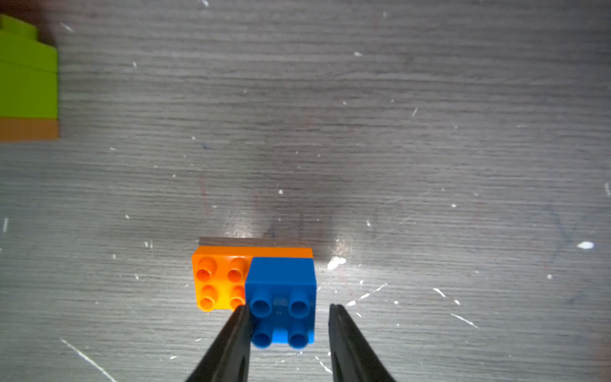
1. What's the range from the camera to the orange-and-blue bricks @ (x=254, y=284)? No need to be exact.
87mm
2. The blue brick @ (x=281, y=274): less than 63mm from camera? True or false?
false
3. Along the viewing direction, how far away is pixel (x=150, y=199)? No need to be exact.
112mm
